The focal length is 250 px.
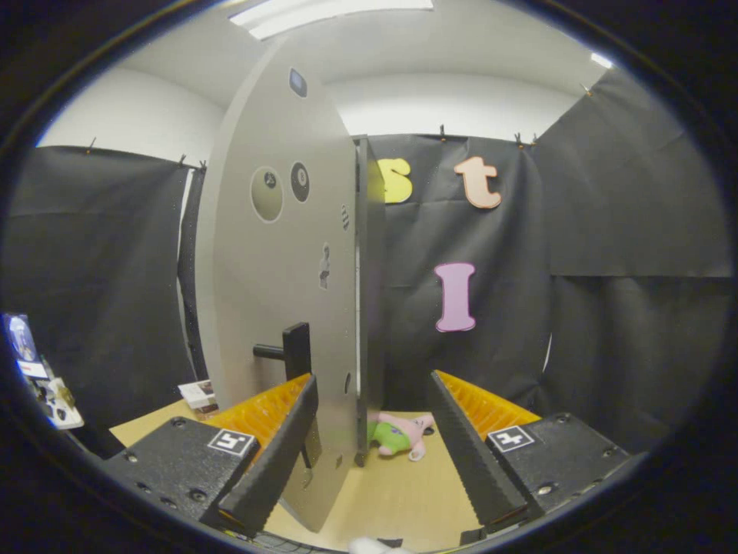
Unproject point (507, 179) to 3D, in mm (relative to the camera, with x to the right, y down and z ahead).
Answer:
(630, -505, 907)

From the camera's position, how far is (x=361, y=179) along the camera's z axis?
476 millimetres

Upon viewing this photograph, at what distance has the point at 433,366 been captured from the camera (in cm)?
93.9

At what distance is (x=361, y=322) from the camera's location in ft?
1.583

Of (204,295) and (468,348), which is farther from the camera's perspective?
(468,348)

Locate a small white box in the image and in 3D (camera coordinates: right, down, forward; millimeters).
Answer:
[198,394], at (-655, 520, 675)

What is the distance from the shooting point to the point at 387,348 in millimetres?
970

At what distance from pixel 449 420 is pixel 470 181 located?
1.083 meters

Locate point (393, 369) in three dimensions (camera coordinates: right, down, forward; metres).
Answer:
(0.106, 0.441, 0.962)

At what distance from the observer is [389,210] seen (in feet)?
3.273

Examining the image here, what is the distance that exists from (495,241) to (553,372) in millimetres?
716

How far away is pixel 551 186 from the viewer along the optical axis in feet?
2.632

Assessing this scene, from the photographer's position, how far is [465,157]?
94.5 cm

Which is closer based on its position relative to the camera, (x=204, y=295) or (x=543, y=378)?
(x=204, y=295)

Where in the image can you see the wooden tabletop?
(393,492)

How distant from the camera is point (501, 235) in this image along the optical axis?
0.910 meters

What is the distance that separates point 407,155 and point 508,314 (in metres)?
0.912

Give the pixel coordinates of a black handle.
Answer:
(289, 349)

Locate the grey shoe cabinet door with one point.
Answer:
(274, 285)

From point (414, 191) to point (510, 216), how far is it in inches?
17.20
